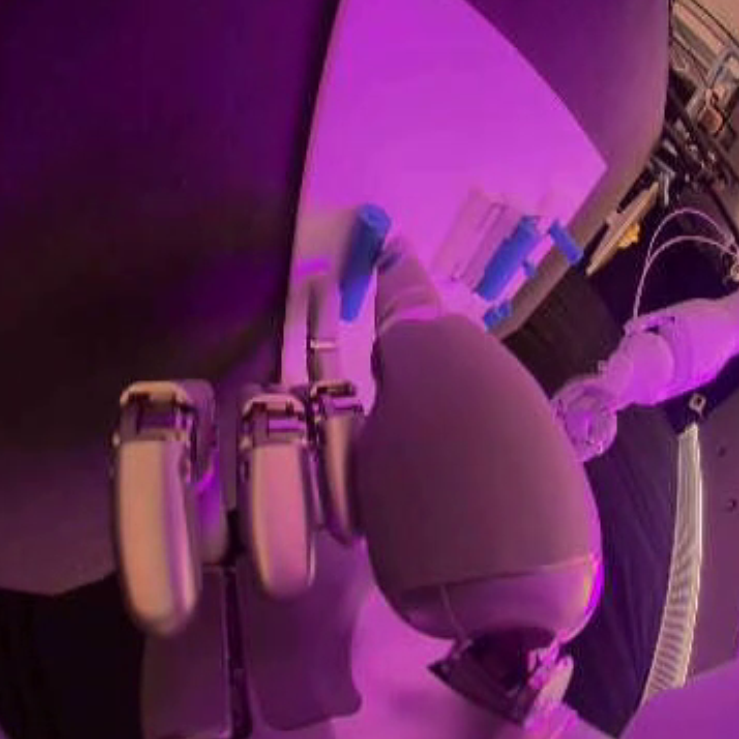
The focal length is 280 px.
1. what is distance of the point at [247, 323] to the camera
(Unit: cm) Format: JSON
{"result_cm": 12}
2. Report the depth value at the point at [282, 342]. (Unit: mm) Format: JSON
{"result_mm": 150}
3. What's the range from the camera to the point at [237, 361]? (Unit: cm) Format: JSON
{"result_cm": 14}
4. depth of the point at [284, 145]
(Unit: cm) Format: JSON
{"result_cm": 8}
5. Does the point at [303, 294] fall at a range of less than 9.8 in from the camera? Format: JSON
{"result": true}
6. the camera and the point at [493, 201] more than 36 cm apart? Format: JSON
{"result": false}
